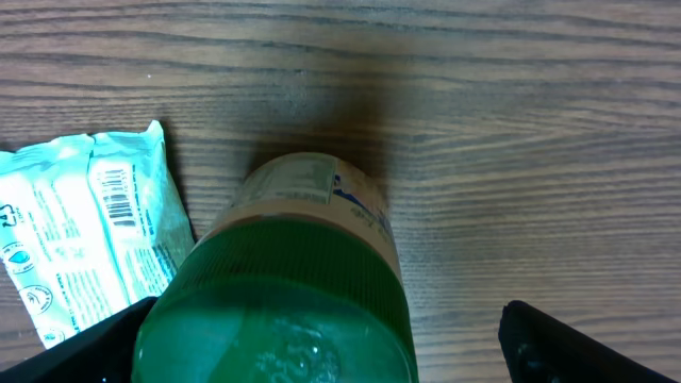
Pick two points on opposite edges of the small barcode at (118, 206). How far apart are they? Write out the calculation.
Actual size ≈ 2.3 cm
Edge pixels: (111, 171), (122, 226)
Apparent size = √((122 − 111)² + (226 − 171)²) = 56 px
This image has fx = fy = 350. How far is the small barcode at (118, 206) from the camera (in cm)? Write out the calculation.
Distance = focal length × actual size ÷ apparent size = 350 × 2.3 ÷ 56 = 14.4 cm
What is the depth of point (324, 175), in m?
0.113
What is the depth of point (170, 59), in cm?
13.1
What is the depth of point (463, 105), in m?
0.133
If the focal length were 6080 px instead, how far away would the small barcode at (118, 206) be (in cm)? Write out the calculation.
Distance = focal length × actual size ÷ apparent size = 6080 × 2.3 ÷ 56 = 249.7 cm
